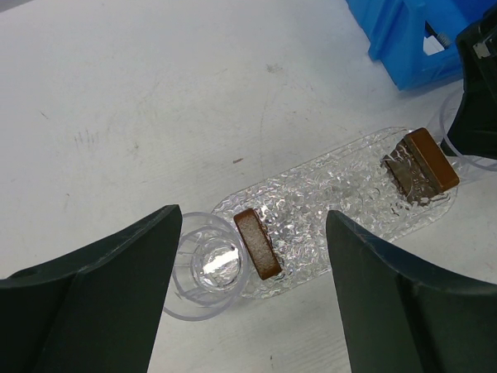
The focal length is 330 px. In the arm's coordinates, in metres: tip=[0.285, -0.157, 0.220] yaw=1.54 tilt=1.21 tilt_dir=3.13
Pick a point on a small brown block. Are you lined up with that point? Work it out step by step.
Small brown block: pixel (252, 231)
Where the gripper would land if lowered vertically: (264, 247)
Error right in the image ≈ -0.009 m
Error up in the image ≈ 0.013 m
Image right, in the arm's axes = (cos(yaw), sin(yaw)) = (cos(1.54), sin(1.54)) = (0.031, 1.000)
Image up, in the arm's axes = (-sin(yaw), cos(yaw)) = (-1.000, 0.031)
Move = error right × image right + error up × image up = -0.009 × (0.031, 1.000) + 0.013 × (-1.000, 0.031) = (-0.013, -0.009) m
Target = tip + move = (0.285, -0.157) + (-0.013, -0.009) = (0.272, -0.166) m
Distance to move = √((-0.013)² + (-0.009)²) = 0.016 m
Lined up (within 0.02 m)? 0.016 < 0.02, so yes
